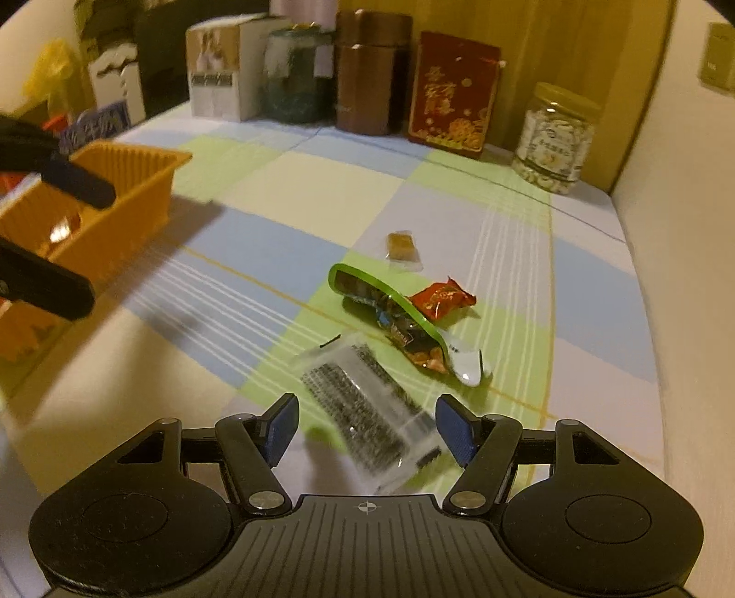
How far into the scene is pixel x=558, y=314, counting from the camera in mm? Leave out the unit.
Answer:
246
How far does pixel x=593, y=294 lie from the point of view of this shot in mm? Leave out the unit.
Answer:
268
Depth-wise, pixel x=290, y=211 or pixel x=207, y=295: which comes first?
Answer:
pixel x=207, y=295
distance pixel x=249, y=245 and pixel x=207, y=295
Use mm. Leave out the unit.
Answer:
61
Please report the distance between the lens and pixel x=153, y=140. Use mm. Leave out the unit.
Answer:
435
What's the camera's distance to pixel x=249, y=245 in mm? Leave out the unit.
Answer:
270
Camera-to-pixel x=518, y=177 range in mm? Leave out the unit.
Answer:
409
